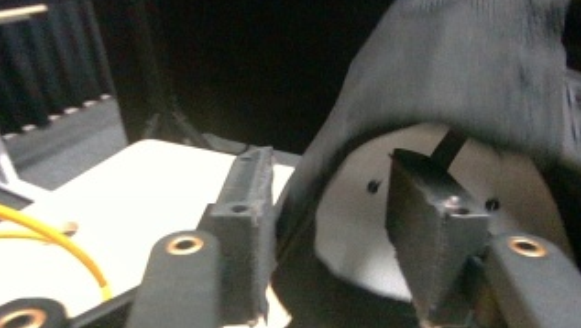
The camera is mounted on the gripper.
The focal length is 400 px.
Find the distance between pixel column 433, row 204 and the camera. Roughly 7.8 centimetres from the viewpoint.
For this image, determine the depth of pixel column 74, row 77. Roughly 230.9 centimetres.
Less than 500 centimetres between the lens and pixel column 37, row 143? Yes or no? yes
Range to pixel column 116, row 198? Depth: 54.9 centimetres.
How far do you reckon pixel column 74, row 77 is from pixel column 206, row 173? 210.3 centimetres
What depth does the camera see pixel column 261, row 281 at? Roughly 8.2 centimetres from the viewpoint.
